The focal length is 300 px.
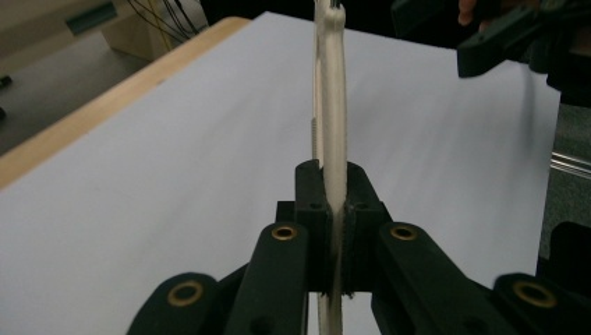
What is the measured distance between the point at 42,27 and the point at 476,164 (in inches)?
59.20

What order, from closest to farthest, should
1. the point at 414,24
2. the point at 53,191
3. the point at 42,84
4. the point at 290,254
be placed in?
the point at 290,254, the point at 414,24, the point at 53,191, the point at 42,84

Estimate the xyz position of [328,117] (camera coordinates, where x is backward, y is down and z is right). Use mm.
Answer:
(-85, -14, 9)

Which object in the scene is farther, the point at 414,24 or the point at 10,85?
the point at 10,85

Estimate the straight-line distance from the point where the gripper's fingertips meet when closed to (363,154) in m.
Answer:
0.231

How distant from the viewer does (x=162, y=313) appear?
0.052 meters

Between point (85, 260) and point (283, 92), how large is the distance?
29.5 cm

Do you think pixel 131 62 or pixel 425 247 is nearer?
pixel 425 247

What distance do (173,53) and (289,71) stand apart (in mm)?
245

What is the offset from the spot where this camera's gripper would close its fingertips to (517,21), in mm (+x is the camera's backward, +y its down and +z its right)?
(-42, -83, 105)

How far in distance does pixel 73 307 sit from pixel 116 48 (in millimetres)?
2012

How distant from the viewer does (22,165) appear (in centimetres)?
38.4

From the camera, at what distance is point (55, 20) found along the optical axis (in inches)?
45.46

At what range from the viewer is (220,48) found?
51.4cm

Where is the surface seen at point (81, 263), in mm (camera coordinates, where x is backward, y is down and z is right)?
(-270, 86, -193)

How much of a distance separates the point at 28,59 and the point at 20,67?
4.3cm

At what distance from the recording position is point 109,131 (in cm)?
38.7

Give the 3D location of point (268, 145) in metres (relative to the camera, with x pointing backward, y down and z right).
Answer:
(-0.353, -0.025, -0.032)

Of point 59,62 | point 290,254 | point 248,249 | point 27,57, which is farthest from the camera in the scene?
point 59,62

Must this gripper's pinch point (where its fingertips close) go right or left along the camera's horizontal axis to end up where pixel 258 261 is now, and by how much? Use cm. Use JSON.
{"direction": "left", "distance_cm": 1.7}

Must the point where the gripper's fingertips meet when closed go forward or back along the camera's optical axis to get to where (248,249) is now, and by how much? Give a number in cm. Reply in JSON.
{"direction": "forward", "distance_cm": 15.5}

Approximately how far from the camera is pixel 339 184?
0.086m

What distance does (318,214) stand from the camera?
0.259 feet

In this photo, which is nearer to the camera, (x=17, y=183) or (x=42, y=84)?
(x=17, y=183)

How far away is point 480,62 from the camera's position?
0.161 m

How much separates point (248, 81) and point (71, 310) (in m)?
0.333

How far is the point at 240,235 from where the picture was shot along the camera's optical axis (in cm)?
27.9
